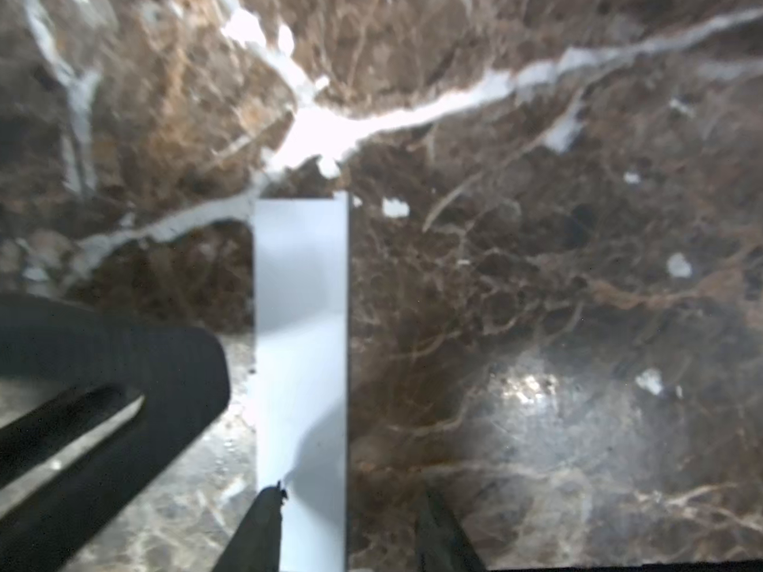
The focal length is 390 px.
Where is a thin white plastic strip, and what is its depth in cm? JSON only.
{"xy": [300, 230], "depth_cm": 10.2}
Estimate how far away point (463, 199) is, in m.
0.096
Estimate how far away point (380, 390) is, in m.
0.103
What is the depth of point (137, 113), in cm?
10.5
